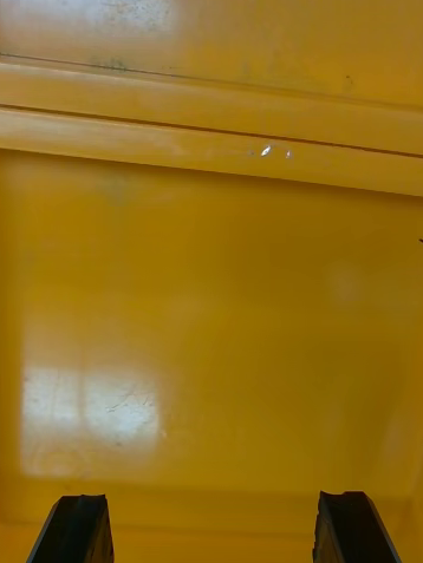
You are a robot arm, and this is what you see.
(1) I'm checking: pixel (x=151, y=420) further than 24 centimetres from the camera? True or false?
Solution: True.
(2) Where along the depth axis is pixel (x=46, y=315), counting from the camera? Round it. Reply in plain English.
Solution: The camera is separated from pixel (x=46, y=315) by 28 centimetres.
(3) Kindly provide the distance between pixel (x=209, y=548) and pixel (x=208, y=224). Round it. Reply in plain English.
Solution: The 3D distance between pixel (x=209, y=548) and pixel (x=208, y=224) comes to 24 centimetres.
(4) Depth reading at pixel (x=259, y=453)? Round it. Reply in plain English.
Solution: Pixel (x=259, y=453) is at a depth of 32 centimetres.
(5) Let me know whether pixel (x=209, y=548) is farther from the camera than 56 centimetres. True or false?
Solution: False.
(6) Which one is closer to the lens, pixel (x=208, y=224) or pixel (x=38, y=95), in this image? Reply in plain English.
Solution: When pixel (x=208, y=224) and pixel (x=38, y=95) are compared by distance to the camera, the closer is pixel (x=38, y=95).
